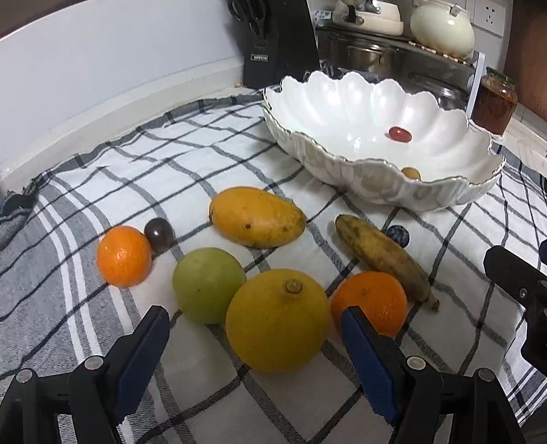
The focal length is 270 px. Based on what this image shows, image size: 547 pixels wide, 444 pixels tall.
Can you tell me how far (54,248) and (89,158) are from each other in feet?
0.57

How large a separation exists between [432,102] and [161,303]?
1.418 feet

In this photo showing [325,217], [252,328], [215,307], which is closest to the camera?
[252,328]

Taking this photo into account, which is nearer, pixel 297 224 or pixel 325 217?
pixel 297 224

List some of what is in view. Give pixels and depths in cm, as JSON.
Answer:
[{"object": "green fruit", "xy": [208, 285], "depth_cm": 15.0}, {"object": "orange", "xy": [372, 302], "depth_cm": 14.1}]

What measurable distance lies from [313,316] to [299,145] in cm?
14.2

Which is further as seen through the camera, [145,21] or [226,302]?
[145,21]

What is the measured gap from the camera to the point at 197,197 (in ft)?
0.85

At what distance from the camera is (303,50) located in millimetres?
466

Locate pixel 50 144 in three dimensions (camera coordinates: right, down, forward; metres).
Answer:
(-0.344, -0.130, 0.301)

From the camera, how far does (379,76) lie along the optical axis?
0.53 metres

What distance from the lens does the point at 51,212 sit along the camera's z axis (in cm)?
25.1

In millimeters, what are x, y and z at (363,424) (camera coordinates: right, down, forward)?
(56, 118, 120)

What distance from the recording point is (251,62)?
466 millimetres

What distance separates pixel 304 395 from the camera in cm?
13.5

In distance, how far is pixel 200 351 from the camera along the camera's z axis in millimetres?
153

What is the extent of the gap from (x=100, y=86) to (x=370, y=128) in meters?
0.43

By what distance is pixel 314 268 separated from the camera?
20.0 centimetres
